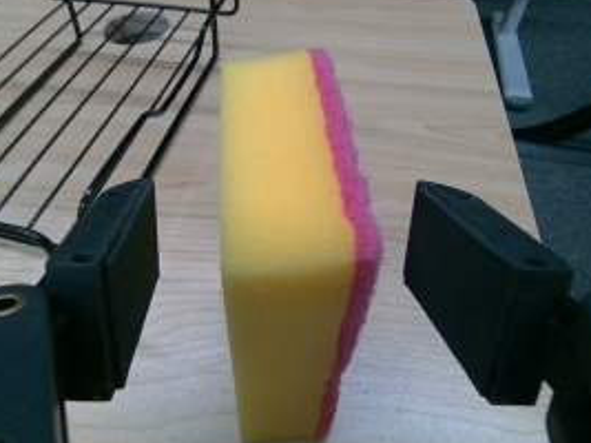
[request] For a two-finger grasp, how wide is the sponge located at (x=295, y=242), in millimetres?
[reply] 29 millimetres.
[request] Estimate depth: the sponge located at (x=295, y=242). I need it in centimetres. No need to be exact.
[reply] 9 centimetres.
